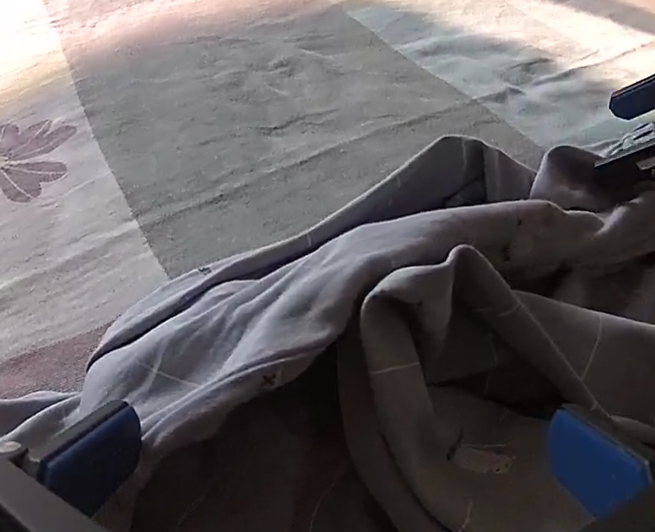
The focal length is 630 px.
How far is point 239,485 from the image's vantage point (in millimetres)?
185

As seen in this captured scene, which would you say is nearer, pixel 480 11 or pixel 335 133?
pixel 335 133

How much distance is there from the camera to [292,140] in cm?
38.5

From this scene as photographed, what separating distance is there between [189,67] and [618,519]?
0.444 metres

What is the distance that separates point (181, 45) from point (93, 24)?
0.113 metres

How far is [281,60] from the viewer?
463mm

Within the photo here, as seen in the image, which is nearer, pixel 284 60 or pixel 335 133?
pixel 335 133

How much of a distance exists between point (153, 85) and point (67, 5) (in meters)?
0.226

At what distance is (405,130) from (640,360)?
0.227 m

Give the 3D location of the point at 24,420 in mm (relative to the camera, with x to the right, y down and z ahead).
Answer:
(-123, 62, 228)

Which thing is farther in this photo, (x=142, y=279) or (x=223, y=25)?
(x=223, y=25)

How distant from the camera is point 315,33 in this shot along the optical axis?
0.499 meters

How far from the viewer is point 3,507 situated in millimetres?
75

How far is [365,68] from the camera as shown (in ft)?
1.498

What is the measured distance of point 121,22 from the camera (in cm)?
51.7

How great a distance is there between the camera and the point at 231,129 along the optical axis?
1.285 feet

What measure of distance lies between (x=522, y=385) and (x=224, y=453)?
0.109 m

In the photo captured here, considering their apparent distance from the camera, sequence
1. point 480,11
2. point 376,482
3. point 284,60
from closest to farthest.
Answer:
point 376,482
point 284,60
point 480,11

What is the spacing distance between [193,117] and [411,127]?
0.142 meters

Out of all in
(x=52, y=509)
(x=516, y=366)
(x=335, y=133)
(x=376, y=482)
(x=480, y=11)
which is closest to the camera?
(x=52, y=509)

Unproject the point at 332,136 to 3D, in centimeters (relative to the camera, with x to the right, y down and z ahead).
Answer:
(0.3, -8.1, 38.7)

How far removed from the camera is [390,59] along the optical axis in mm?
469

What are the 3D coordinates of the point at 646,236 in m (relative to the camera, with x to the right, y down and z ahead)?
(0.146, -0.013, 0.262)
